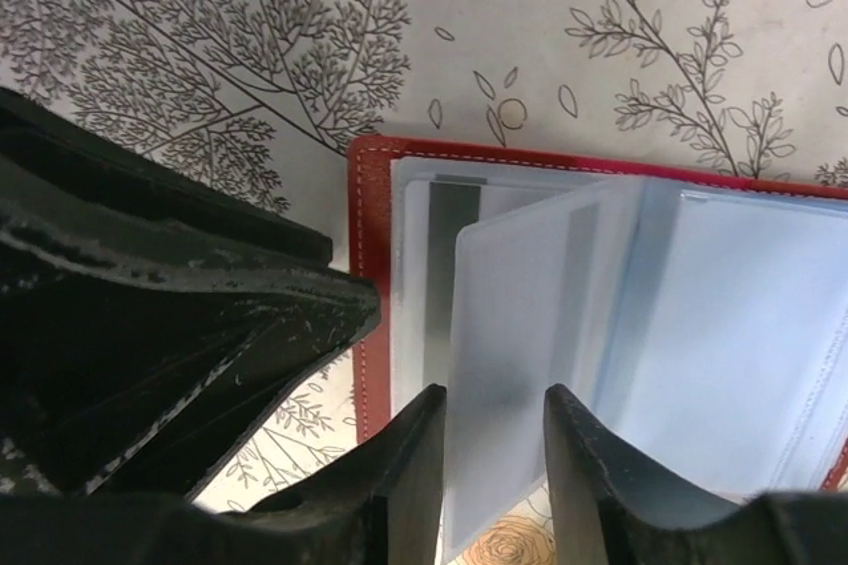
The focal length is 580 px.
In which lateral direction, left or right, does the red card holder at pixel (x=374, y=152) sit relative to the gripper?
left
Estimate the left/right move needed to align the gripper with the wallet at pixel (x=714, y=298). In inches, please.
right by 2.3
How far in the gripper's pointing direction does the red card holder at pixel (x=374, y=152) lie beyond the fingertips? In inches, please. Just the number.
1.8
